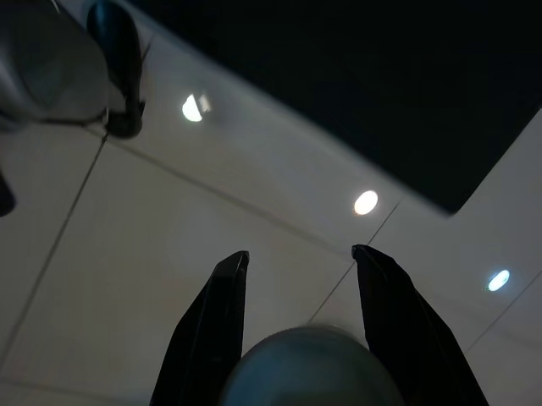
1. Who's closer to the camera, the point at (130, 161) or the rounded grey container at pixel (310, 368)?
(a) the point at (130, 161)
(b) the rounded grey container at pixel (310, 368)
(b) the rounded grey container at pixel (310, 368)
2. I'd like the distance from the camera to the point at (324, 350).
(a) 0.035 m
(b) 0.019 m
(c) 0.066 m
(c) 0.066 m
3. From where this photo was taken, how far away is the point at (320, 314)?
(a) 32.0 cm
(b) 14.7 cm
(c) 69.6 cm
(c) 69.6 cm
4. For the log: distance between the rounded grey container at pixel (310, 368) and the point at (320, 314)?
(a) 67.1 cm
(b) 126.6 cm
(a) 67.1 cm
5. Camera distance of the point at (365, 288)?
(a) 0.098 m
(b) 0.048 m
(a) 0.098 m
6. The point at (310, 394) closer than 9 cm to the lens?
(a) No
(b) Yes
(b) Yes
